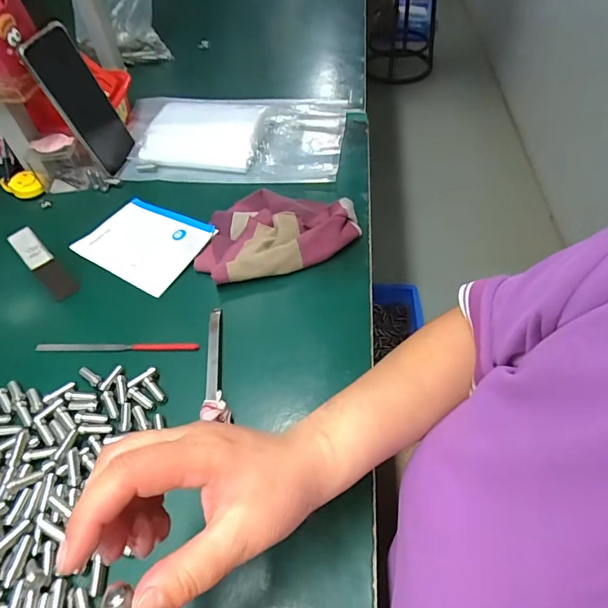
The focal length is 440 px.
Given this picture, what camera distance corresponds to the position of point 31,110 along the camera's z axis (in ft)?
1.892

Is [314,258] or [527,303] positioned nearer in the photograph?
[527,303]

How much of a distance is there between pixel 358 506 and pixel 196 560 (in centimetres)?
14.7

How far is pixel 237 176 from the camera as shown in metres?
0.570

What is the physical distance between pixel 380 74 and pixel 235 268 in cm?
227.6

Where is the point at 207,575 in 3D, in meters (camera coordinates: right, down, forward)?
(-0.043, 0.123, 0.199)

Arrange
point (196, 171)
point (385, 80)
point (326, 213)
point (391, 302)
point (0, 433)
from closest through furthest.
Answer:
point (0, 433) → point (326, 213) → point (196, 171) → point (391, 302) → point (385, 80)

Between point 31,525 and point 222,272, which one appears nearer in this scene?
point 31,525

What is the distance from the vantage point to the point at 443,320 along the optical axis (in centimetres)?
35.6

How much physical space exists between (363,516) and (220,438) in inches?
5.87

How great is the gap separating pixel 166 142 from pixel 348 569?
54.5 cm

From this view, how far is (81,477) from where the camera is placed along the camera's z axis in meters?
0.342

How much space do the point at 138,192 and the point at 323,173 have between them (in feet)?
0.835

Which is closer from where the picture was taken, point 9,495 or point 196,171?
point 9,495

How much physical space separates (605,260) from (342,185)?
360 millimetres

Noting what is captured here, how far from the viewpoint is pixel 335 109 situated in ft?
2.135

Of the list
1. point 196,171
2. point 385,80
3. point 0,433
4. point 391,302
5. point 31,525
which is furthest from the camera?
point 385,80

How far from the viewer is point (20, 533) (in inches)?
12.37

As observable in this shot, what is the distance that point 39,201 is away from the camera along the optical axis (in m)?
0.576

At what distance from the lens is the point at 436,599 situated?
0.223m

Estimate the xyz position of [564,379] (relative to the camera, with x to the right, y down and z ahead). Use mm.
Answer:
(124, 36, 209)

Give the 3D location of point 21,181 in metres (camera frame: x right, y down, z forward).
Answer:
(-0.369, -0.160, 0.574)

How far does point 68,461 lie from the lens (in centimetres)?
34.1
